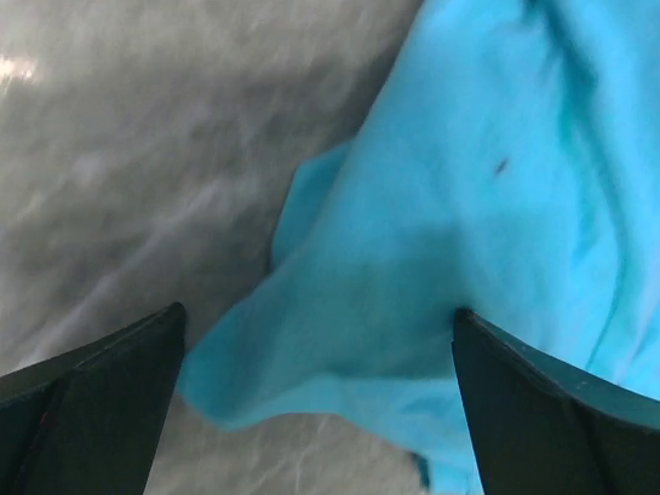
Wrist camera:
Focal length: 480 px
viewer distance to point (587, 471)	0.067 m.
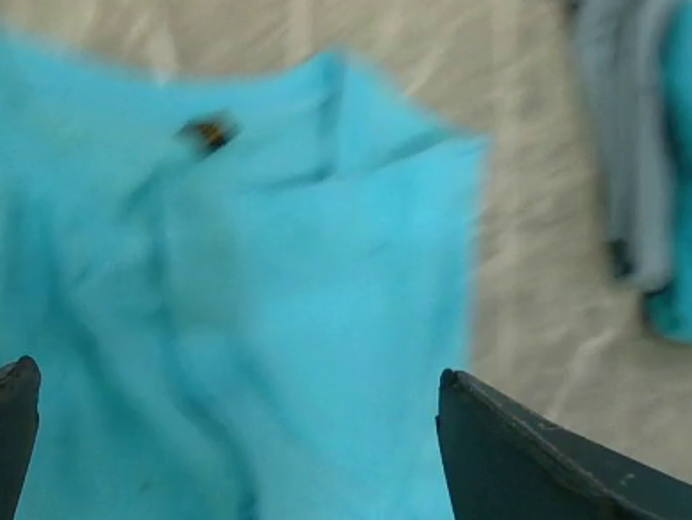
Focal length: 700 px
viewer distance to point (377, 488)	0.326 m.
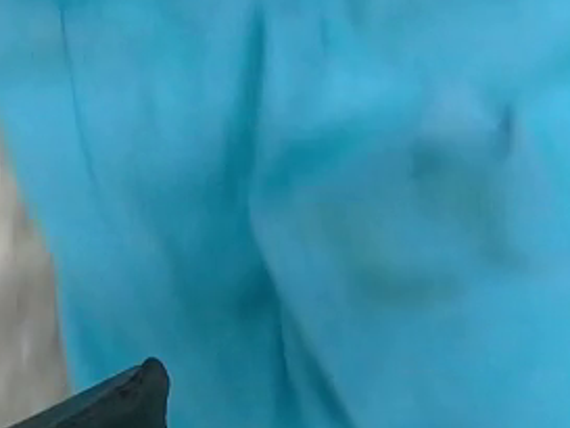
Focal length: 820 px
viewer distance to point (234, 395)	0.245 m.
